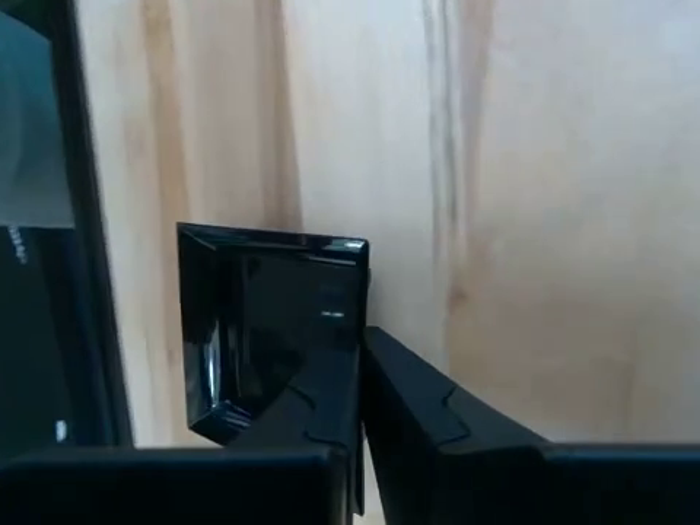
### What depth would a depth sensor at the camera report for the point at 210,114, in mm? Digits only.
141

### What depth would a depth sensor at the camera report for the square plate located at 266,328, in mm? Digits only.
120

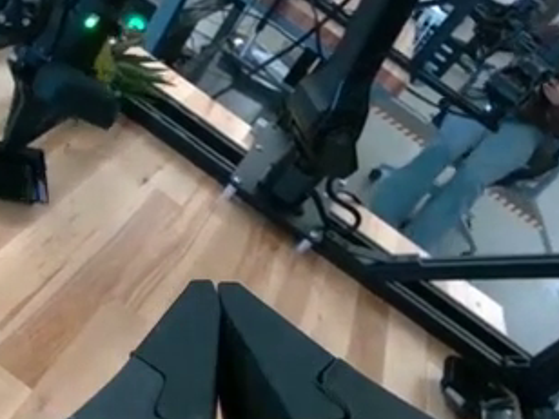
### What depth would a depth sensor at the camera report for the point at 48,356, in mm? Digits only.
394

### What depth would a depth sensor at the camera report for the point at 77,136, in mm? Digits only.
600

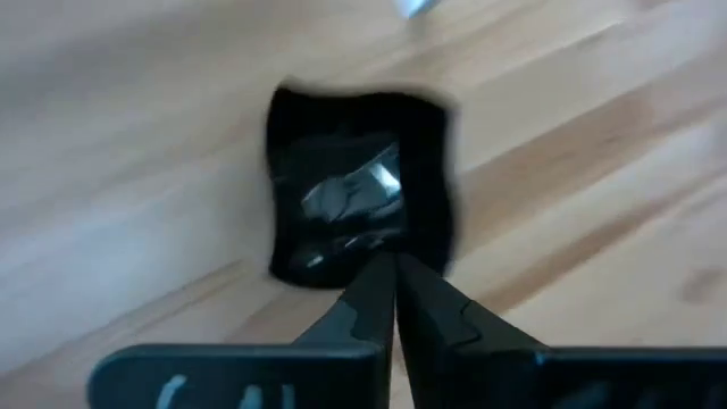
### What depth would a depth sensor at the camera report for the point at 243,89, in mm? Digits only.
180

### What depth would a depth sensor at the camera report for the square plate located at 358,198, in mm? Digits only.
184

